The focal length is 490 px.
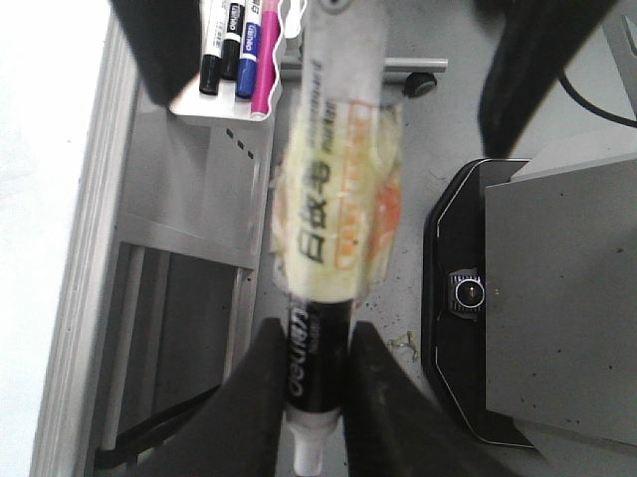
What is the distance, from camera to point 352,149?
8.9 centimetres

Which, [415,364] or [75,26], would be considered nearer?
[75,26]

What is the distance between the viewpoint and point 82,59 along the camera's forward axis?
0.24 m

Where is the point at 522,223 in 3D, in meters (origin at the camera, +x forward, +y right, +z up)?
(0.704, 0.289, -0.006)

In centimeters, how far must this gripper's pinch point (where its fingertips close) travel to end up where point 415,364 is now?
93.7

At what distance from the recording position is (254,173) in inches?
26.20

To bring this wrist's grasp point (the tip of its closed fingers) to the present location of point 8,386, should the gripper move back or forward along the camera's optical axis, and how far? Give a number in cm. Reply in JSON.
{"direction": "forward", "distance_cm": 9.9}

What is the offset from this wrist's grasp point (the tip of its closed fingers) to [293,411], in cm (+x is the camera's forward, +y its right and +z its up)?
(-0.9, -0.5, -0.9)

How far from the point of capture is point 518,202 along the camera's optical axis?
72.2 cm

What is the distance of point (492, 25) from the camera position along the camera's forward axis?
110.5 cm

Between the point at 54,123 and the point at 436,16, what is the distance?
1.06 m

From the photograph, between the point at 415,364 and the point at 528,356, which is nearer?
the point at 528,356

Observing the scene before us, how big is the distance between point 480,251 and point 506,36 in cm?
84.8

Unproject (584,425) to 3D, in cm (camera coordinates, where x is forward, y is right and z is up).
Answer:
(54.4, 29.1, -22.8)

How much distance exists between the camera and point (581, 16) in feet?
0.23

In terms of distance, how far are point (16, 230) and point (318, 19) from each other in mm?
195

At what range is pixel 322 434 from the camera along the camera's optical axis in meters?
0.11

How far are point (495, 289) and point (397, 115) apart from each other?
74.0 cm

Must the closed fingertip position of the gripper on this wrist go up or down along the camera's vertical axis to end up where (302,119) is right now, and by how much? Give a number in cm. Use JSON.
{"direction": "up", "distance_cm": 5.2}

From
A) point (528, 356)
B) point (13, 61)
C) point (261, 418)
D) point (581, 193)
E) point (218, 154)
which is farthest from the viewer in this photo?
point (528, 356)

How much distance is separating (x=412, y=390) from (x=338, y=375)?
0.03 meters

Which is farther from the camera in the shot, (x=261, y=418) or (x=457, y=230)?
(x=457, y=230)

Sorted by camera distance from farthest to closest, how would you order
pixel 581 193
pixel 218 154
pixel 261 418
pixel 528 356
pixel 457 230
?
pixel 457 230 > pixel 528 356 > pixel 581 193 > pixel 218 154 > pixel 261 418

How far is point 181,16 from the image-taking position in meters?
0.09

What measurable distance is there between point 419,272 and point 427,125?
0.33m

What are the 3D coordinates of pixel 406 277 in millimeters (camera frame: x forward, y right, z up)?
(1019, 182, -123)

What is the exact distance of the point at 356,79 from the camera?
85 mm
